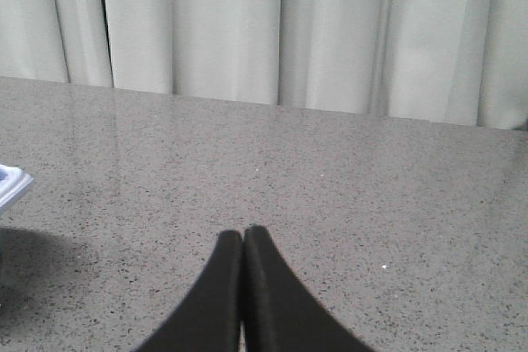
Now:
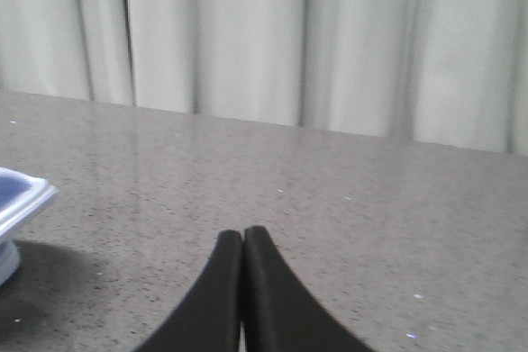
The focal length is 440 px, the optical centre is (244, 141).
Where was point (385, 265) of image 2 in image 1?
[354, 238]
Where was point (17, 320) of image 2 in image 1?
out of view
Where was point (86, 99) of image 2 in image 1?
[63, 82]
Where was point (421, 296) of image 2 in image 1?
[387, 266]
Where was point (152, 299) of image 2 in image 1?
[131, 279]
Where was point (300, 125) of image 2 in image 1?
[278, 103]
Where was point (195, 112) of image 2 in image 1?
[174, 92]
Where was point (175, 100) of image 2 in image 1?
[153, 81]
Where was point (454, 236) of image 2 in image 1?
[422, 208]
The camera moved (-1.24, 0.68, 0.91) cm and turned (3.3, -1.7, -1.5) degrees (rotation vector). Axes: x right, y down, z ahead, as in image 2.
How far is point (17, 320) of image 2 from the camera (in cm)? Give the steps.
Match in image 1: out of view, so can't triangulate
Depth ≈ 30.2 cm
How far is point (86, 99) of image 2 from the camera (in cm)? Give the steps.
Match in image 1: (63, 82)
Lens distortion: small
Corrected for the turn = (63, 82) rotated by (-3.3, 1.7, 1.5) degrees = (80, 104)
Disparity in x = 80 - 86 = -6 px, too small to triangulate
Depth ≈ 73.1 cm
